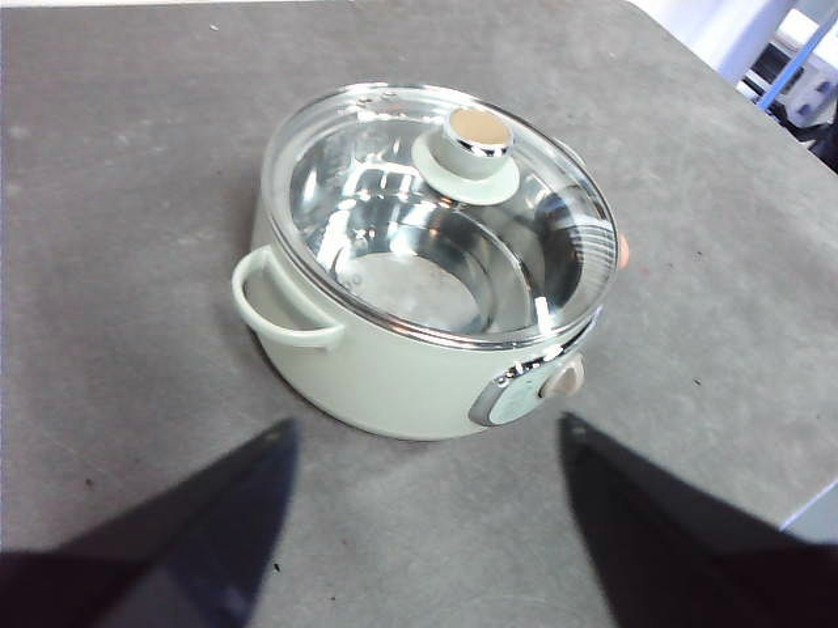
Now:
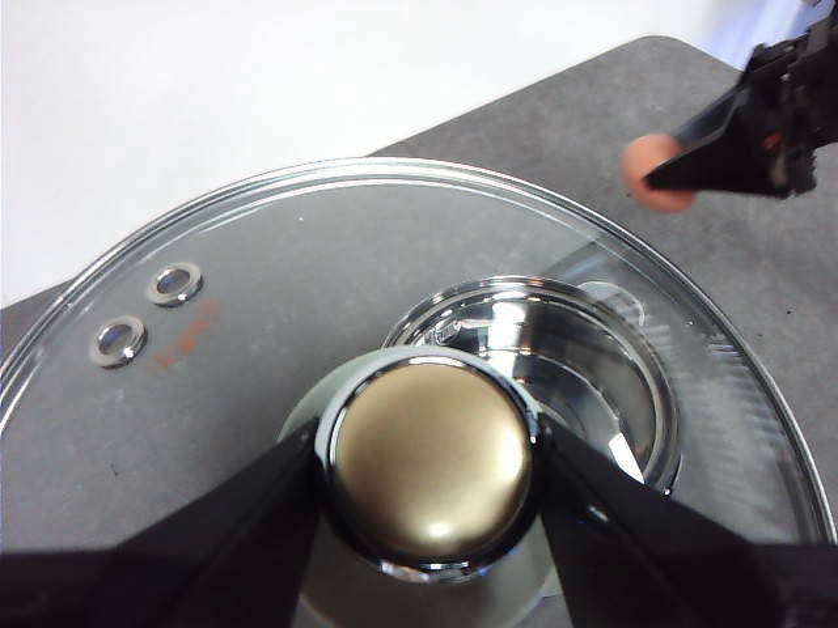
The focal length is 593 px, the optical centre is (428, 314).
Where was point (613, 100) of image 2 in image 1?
[570, 34]
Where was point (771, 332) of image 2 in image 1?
[683, 266]
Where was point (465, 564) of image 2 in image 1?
moved
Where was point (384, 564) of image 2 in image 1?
moved
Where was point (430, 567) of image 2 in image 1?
moved
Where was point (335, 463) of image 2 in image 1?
moved
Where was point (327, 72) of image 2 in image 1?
out of view
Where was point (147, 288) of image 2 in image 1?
out of view
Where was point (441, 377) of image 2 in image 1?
moved
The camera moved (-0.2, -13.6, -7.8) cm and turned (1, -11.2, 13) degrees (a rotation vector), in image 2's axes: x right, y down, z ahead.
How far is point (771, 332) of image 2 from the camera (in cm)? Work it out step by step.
Match in image 1: (683, 266)
Lens distortion: small
With the camera's turn undone = (683, 266) rotated by (-1, 11.2, -13) degrees = (814, 195)
Shift in y = 195 − 332 = -137 px
Pixels from centre = 195 − 314 = -119 px
Depth = (focal length × move down − pixels from centre × move ahead) / shift = (593 × (-13.6) − (-119) × (-7.8)) / (-137) = (-8064.8 − 928.2) / (-137) = -8993 / (-137) = 65.6 cm
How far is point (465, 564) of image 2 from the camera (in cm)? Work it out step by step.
Match in image 1: it moved, so can't triangulate
Estimated depth ≈ 10.3 cm
